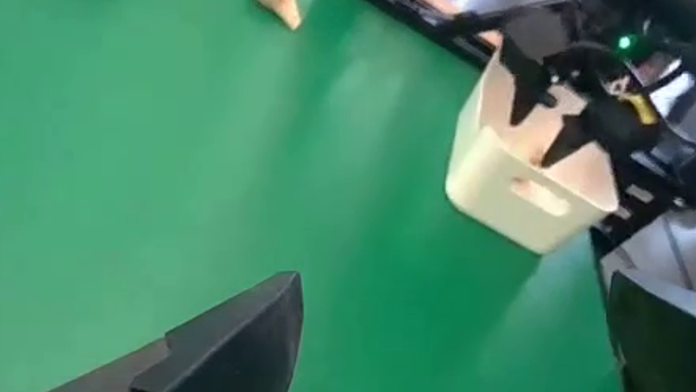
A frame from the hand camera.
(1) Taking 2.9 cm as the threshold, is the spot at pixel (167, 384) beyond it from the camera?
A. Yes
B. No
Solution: A
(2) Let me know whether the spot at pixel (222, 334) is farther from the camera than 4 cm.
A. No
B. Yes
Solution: B
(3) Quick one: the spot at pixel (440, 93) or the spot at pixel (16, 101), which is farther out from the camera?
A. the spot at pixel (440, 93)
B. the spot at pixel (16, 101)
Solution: A
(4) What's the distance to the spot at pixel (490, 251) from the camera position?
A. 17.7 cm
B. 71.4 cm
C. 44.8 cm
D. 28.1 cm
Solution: C
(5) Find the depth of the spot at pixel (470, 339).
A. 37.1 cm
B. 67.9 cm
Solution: A
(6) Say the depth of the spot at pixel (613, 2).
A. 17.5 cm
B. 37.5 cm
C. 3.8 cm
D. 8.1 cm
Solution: B
